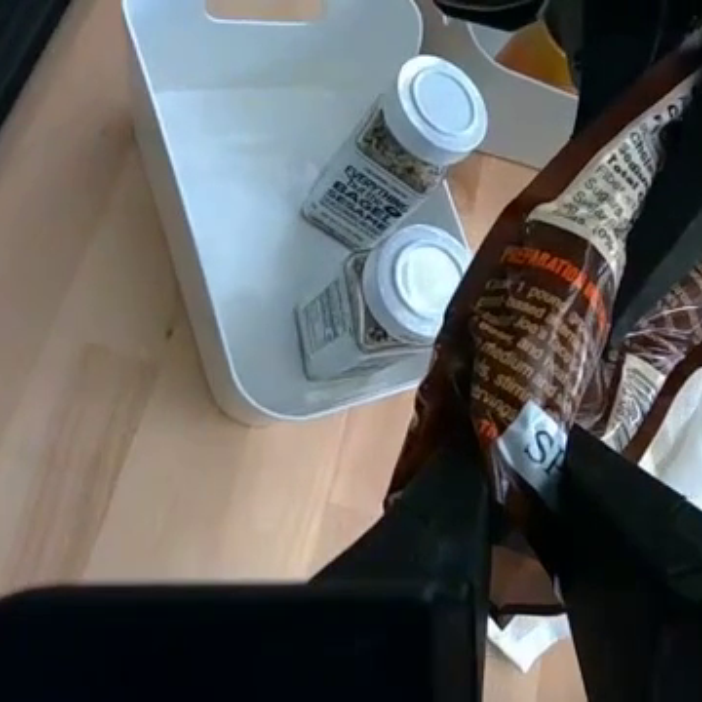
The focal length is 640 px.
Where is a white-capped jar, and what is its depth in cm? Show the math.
Pixel: (420, 133)
Edges: (359, 125), (438, 186)
Apparent span = √((438 − 359)² + (186 − 125)²) = 100 px
Actual span ≈ 4.3 cm
Distance from the camera = focal length × actual span ÷ apparent span = 640 × 4.3 ÷ 100 = 27.5 cm
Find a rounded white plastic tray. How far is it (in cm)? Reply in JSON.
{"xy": [256, 90], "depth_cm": 34.9}
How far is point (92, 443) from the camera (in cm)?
27.4
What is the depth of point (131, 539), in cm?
27.2
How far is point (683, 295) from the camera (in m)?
0.134
